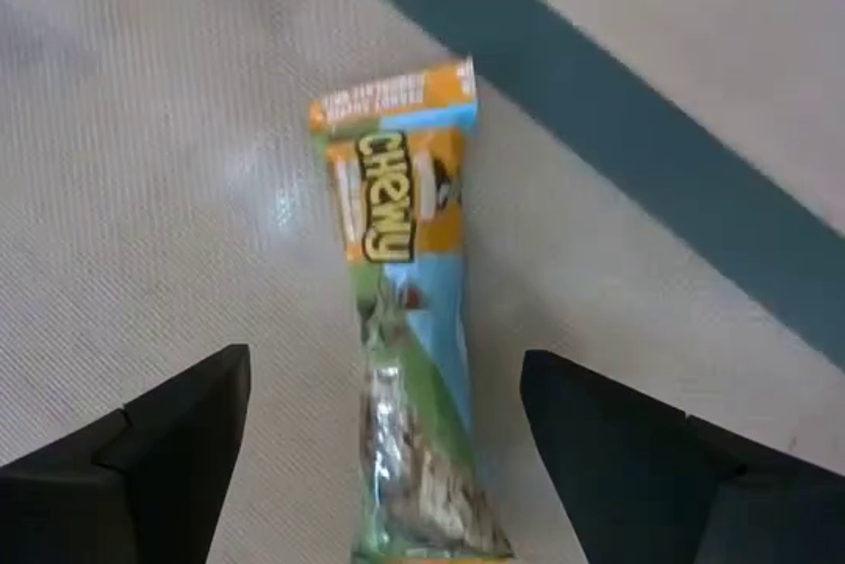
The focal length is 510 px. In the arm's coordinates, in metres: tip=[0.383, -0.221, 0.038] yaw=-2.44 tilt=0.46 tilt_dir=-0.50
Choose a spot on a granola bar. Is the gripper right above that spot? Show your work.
Granola bar: pixel (412, 314)
Spot straight below the gripper: (403, 368)
Offset right in the picture ≈ 0.003 m
Offset up in the picture ≈ 0.013 m
Picture right, in the arm's axes = (cos(yaw), sin(yaw)) = (cos(-2.44), sin(-2.44)) = (-0.764, -0.645)
Picture up, in the arm's axes = (-sin(yaw), cos(yaw)) = (0.645, -0.764)
Move = offset right * picture right + offset up * picture up = 0.003 * (-0.764, -0.645) + 0.013 * (0.645, -0.764) = (0.006, -0.012) m
Target = tip + move = (0.383, -0.221) + (0.006, -0.012) = (0.389, -0.233) m
Distance to move = sqrt(0.006^2 + (-0.012)^2) = 0.013 m
Lined up (within 0.02 m)? 0.013 < 0.02, so yes
